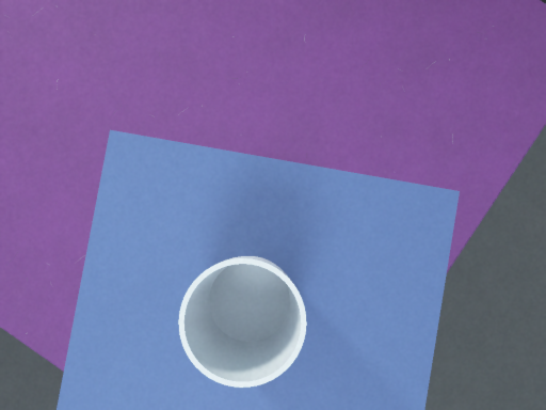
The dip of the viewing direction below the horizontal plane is 87°.
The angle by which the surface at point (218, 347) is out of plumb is 2°.
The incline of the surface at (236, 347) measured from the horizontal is 87°.
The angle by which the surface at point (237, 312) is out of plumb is 90°.
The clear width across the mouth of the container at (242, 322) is 9 cm.
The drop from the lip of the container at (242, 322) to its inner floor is 13 cm.
